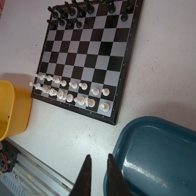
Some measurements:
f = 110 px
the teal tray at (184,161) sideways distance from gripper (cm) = 16 right
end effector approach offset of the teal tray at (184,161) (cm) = 6
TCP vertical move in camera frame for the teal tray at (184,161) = down
